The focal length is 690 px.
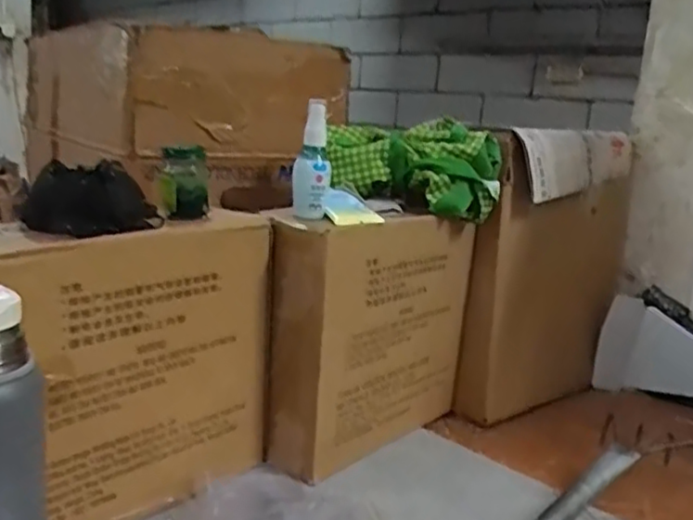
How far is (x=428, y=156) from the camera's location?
808 millimetres

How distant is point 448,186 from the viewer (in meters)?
0.797

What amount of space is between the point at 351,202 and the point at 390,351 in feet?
0.582

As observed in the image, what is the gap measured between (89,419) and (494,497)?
0.408 m

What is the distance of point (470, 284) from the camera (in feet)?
2.941

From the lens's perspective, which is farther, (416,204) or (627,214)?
(627,214)

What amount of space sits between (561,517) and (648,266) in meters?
0.564

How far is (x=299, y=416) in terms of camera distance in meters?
0.729

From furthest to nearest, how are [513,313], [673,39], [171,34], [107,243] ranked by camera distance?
[673,39], [513,313], [171,34], [107,243]

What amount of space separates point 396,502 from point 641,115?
72.1cm

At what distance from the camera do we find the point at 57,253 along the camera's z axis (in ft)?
1.774

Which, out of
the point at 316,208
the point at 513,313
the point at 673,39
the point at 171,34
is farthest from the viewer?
the point at 673,39

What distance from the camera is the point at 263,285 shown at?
2.306 feet

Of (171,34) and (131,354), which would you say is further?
(171,34)

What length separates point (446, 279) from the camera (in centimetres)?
85.3

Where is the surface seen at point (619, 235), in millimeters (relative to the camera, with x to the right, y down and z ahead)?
(436, -39, 1104)

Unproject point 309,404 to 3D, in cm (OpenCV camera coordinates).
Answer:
(-3.8, 14.9, 71.5)

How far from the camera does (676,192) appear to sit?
105.4cm

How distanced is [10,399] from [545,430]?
68.7 centimetres

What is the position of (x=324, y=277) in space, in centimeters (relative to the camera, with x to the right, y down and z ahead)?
(-2.1, 1.6, 66.4)

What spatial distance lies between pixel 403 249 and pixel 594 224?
0.359m

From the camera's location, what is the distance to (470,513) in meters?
0.689

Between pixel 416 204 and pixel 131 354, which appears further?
pixel 416 204
